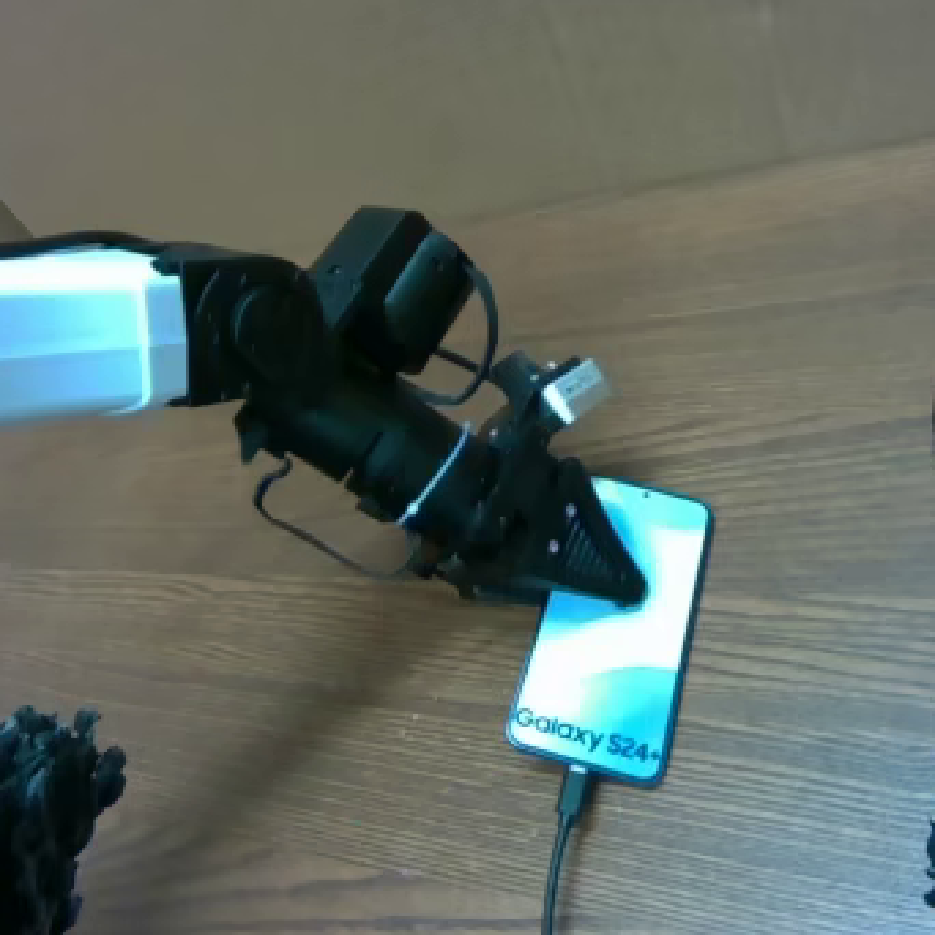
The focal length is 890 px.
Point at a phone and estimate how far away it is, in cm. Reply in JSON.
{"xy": [600, 687], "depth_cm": 43.6}
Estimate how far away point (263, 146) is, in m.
0.805
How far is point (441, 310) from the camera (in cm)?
43.4
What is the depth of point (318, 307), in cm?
38.1
